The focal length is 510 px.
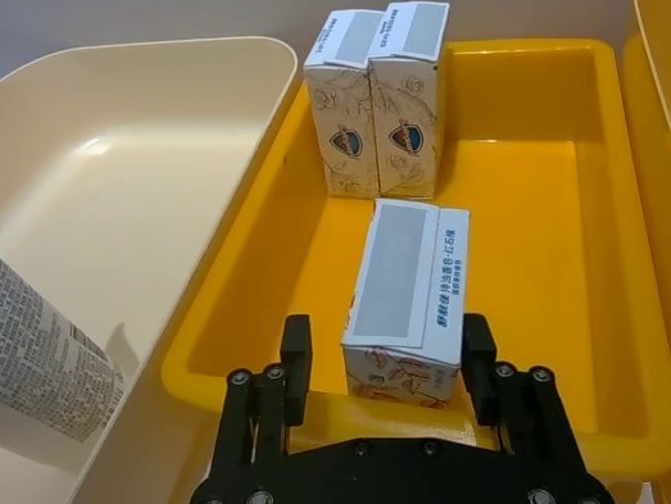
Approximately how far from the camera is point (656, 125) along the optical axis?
0.583 feet

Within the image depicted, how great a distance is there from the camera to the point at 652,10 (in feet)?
0.825

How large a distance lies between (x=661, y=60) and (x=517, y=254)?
0.450ft

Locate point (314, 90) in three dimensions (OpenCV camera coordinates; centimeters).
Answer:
(-1.1, -8.7, 27.0)

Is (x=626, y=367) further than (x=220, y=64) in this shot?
No

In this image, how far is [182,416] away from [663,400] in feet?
0.587

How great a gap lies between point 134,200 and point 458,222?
289 millimetres

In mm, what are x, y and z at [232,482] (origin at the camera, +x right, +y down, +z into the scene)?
(-23, 52, 117)

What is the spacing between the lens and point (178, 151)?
0.411 meters

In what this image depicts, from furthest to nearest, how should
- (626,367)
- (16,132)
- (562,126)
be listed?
(16,132)
(562,126)
(626,367)

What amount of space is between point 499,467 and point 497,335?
0.472ft

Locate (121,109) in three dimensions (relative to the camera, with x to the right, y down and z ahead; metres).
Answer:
(-0.179, -0.119, 0.423)

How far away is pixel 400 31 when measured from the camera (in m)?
0.260

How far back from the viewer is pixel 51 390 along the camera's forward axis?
0.655ft

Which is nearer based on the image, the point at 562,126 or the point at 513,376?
the point at 513,376

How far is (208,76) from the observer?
0.377 metres

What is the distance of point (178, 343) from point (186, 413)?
37 mm

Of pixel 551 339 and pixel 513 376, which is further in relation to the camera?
pixel 551 339

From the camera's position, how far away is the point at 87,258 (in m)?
0.355

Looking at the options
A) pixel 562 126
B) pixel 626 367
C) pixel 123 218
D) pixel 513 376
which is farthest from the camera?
pixel 123 218

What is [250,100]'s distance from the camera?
38.1 cm

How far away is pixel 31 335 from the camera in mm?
197
